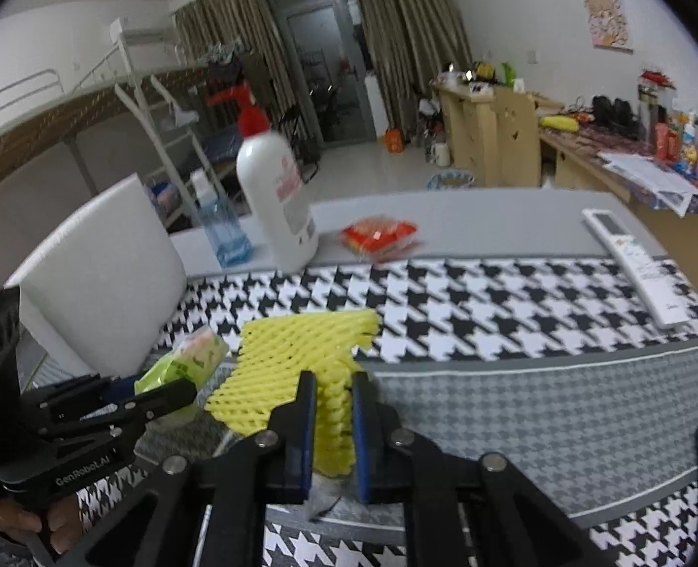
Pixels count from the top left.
Given 500cm, is the spot at pixel (351,154) nearer the camera than that?
(a) Yes
(b) No
a
How far apart, point to point, are the spot at pixel (329,344) and the spot at pixel (160,322)?
(a) 25.4cm
(b) 44.9cm
a
closer one? the spot at pixel (160,322) / the spot at pixel (204,455)
(a) the spot at pixel (160,322)
(b) the spot at pixel (204,455)
b
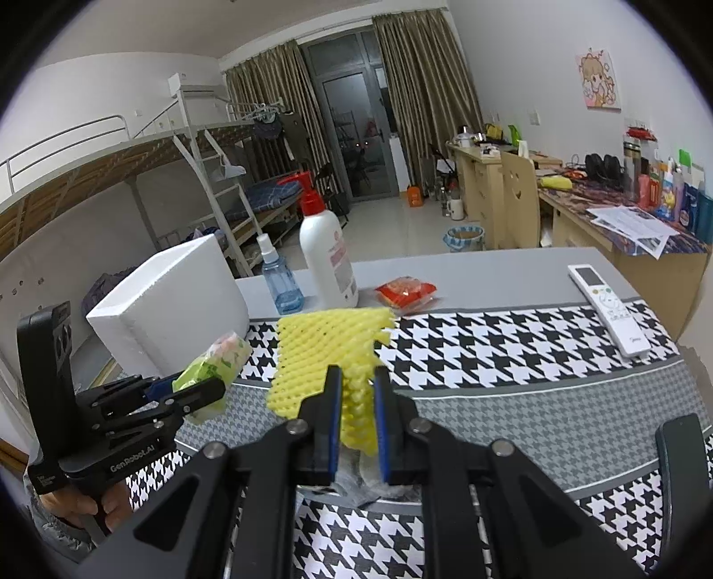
Given 300cm, is the spot at pixel (212,175) nearer the camera than that?
(a) Yes
(b) No
a
How far apart, point to point, are the spot at pixel (186,429) and the spot at pixel (212,175)?
(a) 1367.2cm
(b) 212.5cm
(c) 395.2cm
(d) 735.1cm
b
closer one? the spot at pixel (579,218) / the spot at pixel (221,333)
(a) the spot at pixel (221,333)
(b) the spot at pixel (579,218)
a
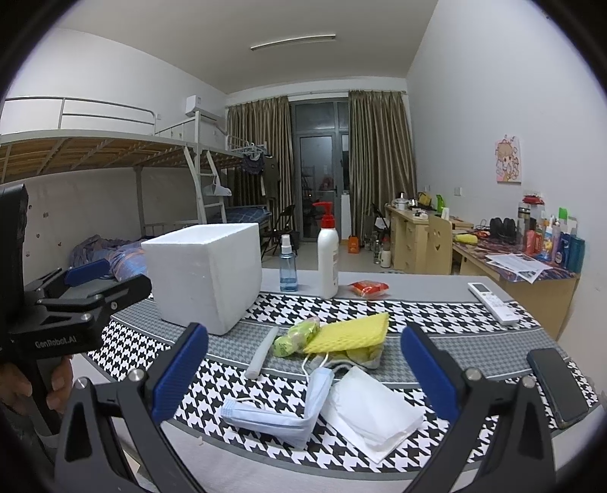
Given 400cm, is the spot at pixel (132,174) nearer the camera than that?
(a) Yes
(b) No
a
How far apart, point to point, are the spot at pixel (360,69) and the spot at pixel (397,103)?
(a) 85.4cm
(b) 179.3cm
(c) 376.3cm
(d) 789.9cm
a
closer one? the spot at pixel (428,201) / the spot at pixel (384,172)
(a) the spot at pixel (428,201)
(b) the spot at pixel (384,172)
a
